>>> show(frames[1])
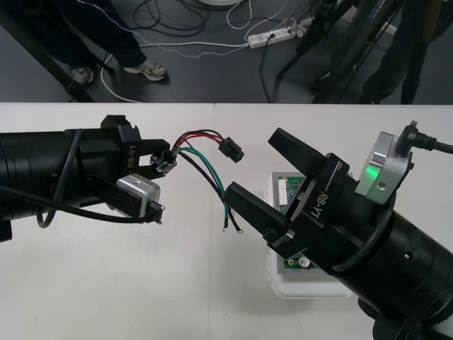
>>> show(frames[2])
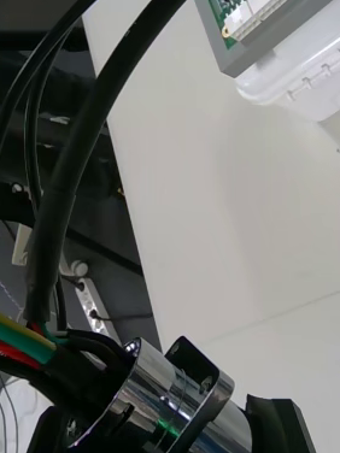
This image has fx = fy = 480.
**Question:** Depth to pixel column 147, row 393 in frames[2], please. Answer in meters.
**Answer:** approx. 0.085 m

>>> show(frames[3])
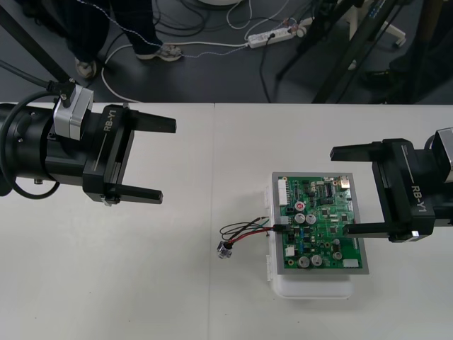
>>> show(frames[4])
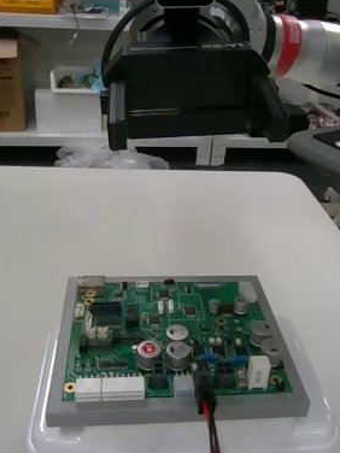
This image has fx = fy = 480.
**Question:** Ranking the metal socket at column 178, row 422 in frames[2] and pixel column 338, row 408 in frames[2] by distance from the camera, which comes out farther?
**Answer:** pixel column 338, row 408 in frames[2]

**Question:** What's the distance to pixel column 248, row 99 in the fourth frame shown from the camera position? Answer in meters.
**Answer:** approx. 0.338 m

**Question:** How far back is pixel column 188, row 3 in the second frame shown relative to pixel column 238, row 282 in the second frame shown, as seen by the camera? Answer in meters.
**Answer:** approx. 0.077 m

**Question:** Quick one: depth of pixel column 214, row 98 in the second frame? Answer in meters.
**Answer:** approx. 0.495 m

